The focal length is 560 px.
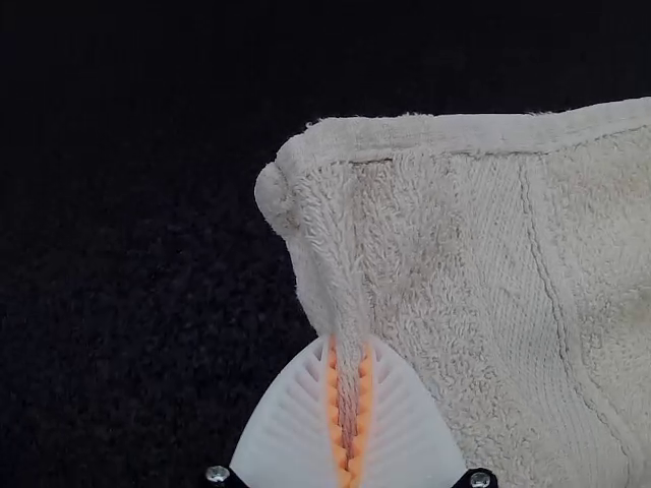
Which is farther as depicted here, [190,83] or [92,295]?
[190,83]

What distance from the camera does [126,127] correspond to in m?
0.215

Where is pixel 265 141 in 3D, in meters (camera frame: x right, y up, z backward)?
(-0.035, 0.044, -0.215)

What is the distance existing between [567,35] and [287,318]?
0.705 ft

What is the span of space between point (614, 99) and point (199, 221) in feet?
0.672

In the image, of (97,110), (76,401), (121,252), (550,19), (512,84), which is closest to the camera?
(76,401)

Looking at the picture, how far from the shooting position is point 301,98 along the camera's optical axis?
0.744 ft

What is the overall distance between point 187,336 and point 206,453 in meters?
0.040

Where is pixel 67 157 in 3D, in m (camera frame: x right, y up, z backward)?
(-0.123, 0.041, -0.207)

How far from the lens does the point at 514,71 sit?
0.245m

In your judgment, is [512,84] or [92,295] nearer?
[92,295]

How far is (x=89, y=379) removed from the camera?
0.544 ft

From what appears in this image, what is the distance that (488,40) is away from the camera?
10.04 inches

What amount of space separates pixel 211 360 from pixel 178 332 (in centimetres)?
1.5

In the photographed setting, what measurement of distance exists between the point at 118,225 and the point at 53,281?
0.112ft

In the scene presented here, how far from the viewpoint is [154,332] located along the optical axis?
6.93 inches

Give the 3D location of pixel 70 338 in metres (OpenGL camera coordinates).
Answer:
(-0.100, -0.030, -0.172)

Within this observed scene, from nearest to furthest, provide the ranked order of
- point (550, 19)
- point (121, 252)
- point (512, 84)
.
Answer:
point (121, 252)
point (512, 84)
point (550, 19)

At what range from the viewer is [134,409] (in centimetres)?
16.3

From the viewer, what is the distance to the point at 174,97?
224 mm

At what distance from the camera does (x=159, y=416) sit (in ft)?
0.536

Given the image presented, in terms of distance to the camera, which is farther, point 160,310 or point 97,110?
point 97,110

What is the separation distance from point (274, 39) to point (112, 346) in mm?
157
